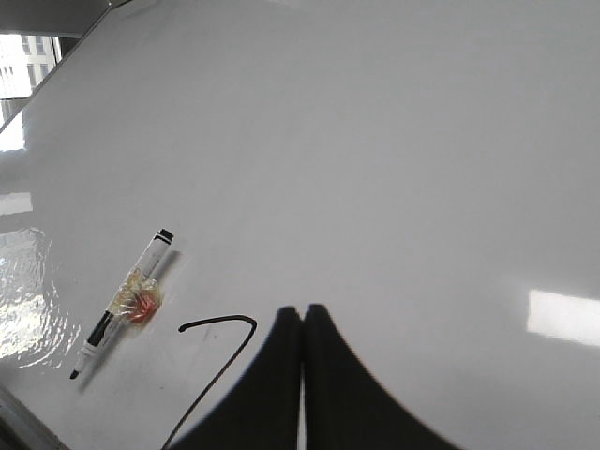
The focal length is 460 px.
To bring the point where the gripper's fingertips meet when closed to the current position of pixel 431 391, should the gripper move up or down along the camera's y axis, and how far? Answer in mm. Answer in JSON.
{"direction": "down", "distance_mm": 61}

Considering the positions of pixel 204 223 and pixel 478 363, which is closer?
pixel 478 363

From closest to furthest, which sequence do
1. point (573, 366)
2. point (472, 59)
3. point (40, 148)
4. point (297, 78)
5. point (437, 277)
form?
point (573, 366) → point (437, 277) → point (472, 59) → point (297, 78) → point (40, 148)

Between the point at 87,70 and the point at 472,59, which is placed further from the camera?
the point at 87,70

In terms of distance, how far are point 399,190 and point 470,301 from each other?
0.306ft

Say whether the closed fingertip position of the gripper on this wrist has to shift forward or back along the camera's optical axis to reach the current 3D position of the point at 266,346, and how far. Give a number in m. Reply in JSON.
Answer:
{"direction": "back", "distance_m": 0.027}

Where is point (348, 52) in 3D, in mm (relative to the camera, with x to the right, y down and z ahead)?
(41, -153, 430)

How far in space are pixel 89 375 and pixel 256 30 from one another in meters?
0.397

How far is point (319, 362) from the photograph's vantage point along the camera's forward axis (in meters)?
0.085

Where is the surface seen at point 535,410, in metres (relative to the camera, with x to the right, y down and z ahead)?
(0.110, 0.092, 0.220)

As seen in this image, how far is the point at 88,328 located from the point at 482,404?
1.031 feet

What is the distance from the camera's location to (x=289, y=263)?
0.331 m

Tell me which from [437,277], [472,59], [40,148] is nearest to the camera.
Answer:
[437,277]

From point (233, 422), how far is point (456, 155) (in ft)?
0.925

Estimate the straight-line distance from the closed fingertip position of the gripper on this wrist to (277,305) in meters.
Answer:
0.204

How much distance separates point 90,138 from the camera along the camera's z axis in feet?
1.910

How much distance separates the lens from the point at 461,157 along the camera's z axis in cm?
31.1

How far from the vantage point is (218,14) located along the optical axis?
1.999 feet

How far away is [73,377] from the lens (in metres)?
0.364

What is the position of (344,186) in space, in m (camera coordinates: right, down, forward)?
(0.031, -0.022, 0.346)

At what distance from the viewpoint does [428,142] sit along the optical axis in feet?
1.085

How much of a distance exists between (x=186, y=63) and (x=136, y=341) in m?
0.363

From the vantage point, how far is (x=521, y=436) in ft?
0.711

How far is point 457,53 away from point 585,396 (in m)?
0.258

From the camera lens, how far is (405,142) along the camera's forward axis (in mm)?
341

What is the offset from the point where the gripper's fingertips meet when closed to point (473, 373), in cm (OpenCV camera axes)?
(8.8, 5.0, 12.3)

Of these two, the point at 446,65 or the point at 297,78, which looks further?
the point at 297,78
